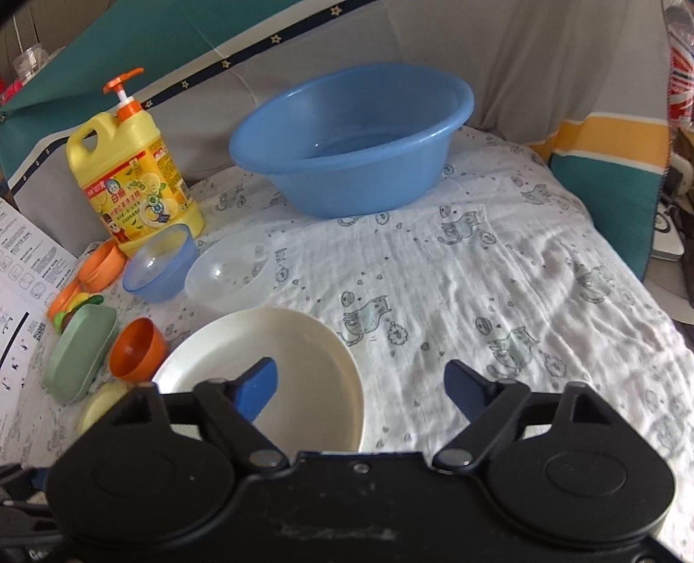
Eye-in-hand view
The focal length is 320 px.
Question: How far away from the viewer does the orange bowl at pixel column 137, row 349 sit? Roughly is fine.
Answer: roughly 0.26m

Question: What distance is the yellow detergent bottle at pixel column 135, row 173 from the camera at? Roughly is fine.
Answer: roughly 0.31m

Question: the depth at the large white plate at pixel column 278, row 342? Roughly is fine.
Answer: roughly 0.24m

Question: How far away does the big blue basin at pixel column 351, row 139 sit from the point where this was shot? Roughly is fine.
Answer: roughly 0.44m

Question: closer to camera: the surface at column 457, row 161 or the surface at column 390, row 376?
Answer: the surface at column 390, row 376

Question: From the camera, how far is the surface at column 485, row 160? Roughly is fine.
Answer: roughly 0.35m

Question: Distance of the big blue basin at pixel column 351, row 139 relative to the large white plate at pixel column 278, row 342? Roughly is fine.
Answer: roughly 0.33m

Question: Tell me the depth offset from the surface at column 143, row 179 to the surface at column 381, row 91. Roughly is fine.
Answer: roughly 0.07m

